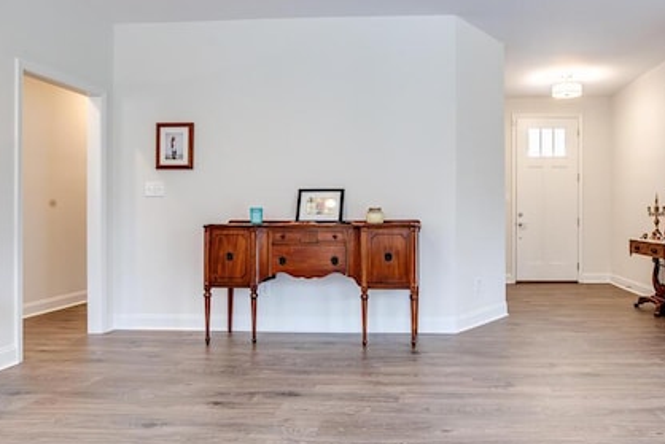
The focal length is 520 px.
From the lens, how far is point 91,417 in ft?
8.40

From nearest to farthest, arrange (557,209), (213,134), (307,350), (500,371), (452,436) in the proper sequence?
(452,436)
(500,371)
(307,350)
(213,134)
(557,209)

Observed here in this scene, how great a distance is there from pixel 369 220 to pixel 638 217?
12.5 feet

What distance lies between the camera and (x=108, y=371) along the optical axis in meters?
3.31

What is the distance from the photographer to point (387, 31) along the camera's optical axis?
414 cm

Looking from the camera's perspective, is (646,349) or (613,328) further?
(613,328)

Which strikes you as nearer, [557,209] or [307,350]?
[307,350]

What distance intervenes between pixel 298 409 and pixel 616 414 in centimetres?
148

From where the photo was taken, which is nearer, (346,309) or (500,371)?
(500,371)

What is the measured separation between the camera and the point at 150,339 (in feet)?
13.6

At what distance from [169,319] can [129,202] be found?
101cm

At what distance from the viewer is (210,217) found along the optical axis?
4410 mm

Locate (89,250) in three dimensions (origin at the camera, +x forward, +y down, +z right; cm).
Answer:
(443, 22, -190)

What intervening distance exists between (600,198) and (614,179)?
323 mm

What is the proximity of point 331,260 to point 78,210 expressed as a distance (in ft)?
11.2

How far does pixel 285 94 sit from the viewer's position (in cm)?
431

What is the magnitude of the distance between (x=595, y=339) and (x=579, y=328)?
38cm

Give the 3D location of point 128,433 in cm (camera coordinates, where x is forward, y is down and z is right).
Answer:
(236, 89, -85)

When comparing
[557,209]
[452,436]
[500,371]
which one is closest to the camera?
[452,436]

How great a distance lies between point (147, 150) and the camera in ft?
14.8

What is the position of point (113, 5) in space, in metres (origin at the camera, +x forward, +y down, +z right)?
(4.14, -1.64, -1.63)

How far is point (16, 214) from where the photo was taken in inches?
140

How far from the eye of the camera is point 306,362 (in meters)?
3.37
